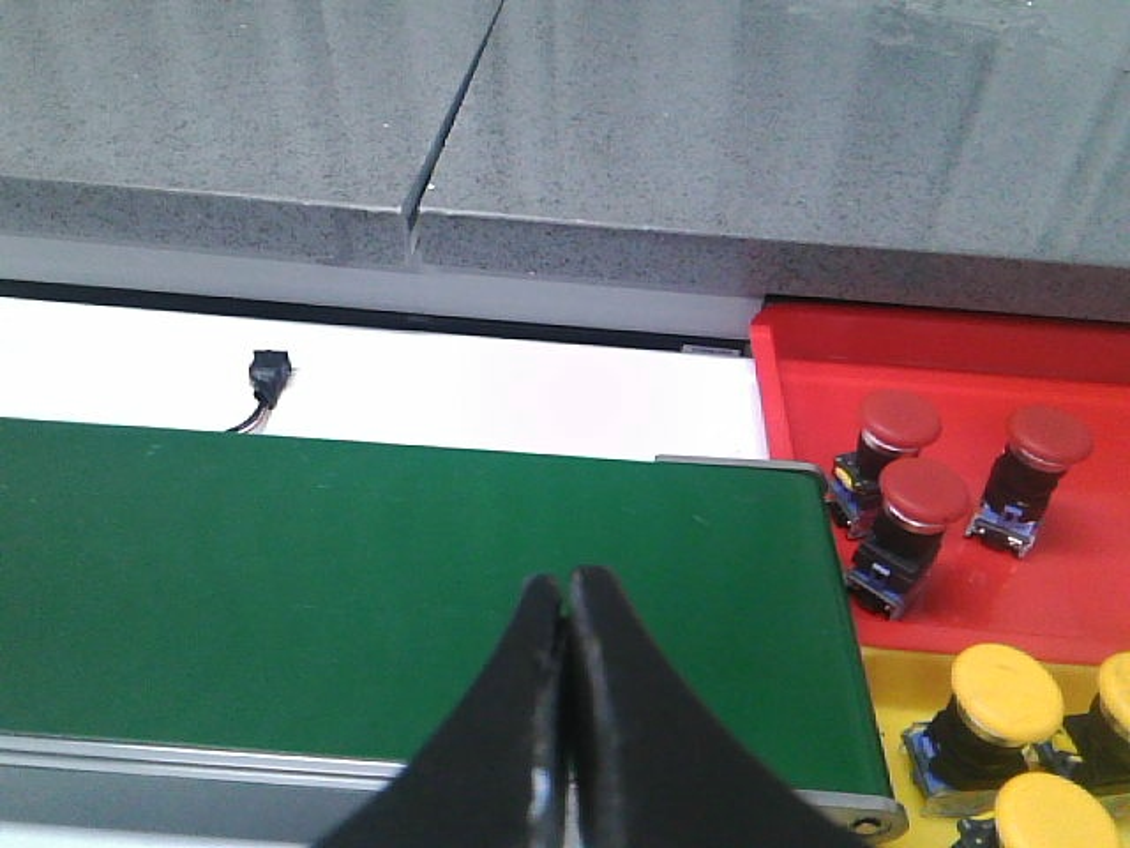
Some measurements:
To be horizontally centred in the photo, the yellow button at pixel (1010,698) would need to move left.
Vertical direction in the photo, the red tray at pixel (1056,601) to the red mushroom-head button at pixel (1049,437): up.
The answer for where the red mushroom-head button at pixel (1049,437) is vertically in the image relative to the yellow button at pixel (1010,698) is up.
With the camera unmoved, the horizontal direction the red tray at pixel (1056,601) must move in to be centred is left.
